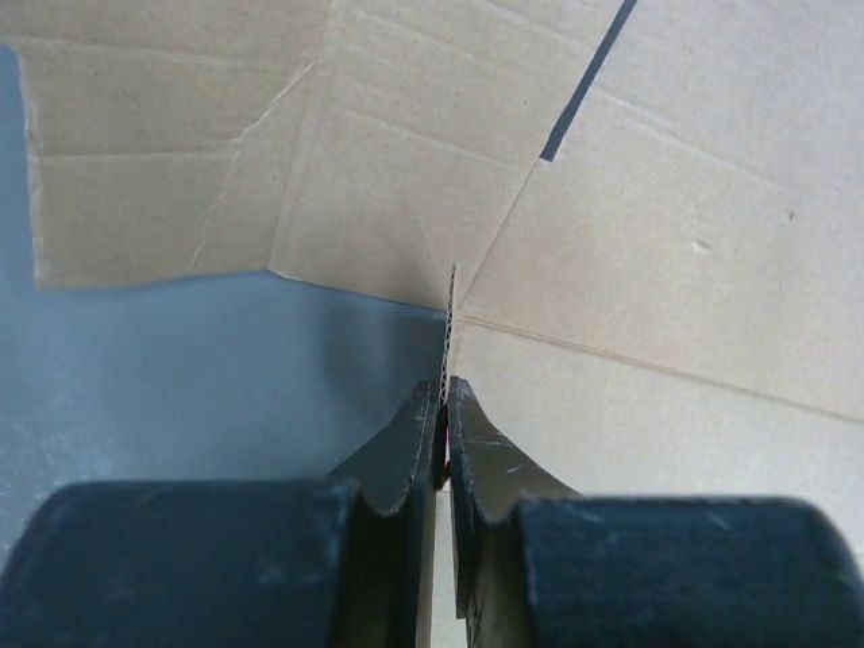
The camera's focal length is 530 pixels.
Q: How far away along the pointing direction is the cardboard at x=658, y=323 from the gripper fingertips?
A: 5.6 cm.
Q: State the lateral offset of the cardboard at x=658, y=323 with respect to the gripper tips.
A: 8.7 cm to the right.
